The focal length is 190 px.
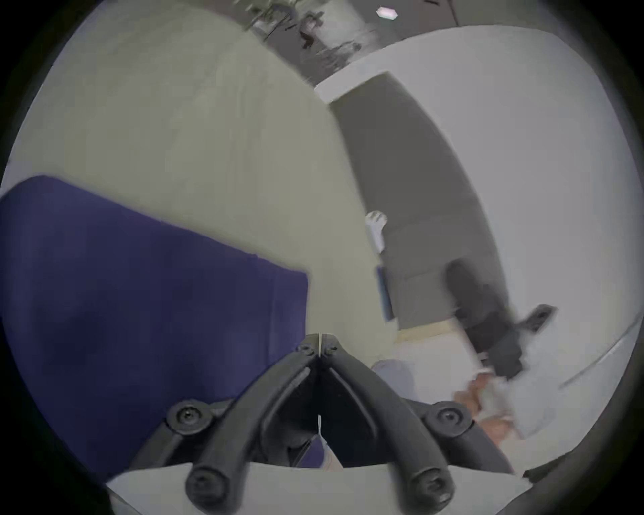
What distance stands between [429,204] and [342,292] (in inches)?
16.03

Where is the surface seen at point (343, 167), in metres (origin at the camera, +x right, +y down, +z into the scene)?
(0.075, -0.327, 0.633)

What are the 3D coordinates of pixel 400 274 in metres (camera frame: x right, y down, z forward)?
(0.246, 0.050, 0.565)

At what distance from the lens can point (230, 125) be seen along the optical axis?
227mm

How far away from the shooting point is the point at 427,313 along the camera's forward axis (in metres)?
0.50

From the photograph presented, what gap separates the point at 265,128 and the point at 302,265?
10.72 inches

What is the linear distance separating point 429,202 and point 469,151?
0.27 m

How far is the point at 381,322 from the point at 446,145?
63.4 centimetres

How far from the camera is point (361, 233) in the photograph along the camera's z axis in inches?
22.58

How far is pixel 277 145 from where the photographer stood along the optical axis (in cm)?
32.3

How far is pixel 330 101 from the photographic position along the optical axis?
2.635 feet

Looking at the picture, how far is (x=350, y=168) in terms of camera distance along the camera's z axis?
0.71 m

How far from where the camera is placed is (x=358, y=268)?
1.568 feet

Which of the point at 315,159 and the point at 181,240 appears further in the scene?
the point at 315,159

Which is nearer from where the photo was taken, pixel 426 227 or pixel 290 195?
pixel 290 195

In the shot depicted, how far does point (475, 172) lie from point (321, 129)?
0.55 m

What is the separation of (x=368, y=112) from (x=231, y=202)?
0.80 metres

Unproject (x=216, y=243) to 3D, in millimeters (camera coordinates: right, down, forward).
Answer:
(-112, -16, 182)

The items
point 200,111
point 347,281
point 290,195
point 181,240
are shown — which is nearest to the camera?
point 181,240

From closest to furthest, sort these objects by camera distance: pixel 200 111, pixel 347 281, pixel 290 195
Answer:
pixel 200 111, pixel 290 195, pixel 347 281

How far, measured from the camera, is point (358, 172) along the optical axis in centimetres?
68.0

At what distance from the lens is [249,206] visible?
0.767ft

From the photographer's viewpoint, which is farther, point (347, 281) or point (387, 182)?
point (387, 182)
